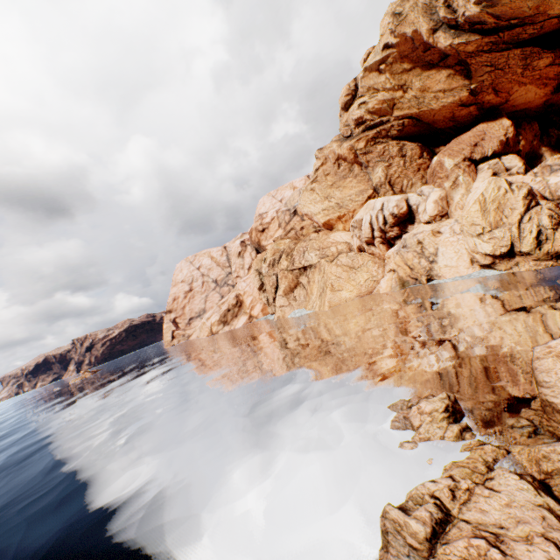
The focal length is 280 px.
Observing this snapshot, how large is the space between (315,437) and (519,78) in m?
40.7

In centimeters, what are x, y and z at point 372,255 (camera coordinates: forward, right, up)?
(4762, 1570, 424)

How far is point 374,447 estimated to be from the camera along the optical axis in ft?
31.7

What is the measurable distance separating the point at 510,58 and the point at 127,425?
48.8m

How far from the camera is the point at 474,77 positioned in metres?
31.7

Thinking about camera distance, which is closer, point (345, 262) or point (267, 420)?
point (267, 420)

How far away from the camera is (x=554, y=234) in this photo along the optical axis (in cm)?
2142

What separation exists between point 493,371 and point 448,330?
245 inches

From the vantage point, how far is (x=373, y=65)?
37.8 meters

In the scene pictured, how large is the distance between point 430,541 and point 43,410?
64.3 meters

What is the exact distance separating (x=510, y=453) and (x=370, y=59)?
46628 mm

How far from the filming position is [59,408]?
45.1m

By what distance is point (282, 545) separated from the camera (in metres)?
7.33

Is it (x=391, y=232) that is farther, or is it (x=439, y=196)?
(x=391, y=232)

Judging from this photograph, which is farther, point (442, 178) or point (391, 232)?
point (391, 232)

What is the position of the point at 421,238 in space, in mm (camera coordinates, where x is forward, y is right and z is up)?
(34406, 17364, 5107)

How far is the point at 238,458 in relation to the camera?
12062 millimetres

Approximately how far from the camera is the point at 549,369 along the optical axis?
758cm

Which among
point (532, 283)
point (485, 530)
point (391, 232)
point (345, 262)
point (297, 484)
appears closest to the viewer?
point (485, 530)

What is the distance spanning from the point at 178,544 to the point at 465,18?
41.8m

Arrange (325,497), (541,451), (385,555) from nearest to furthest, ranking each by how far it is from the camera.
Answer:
(385,555) < (541,451) < (325,497)

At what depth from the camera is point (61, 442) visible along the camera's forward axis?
24.8 metres

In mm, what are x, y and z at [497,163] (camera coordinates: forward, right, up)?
(31219, 24243, 13024)
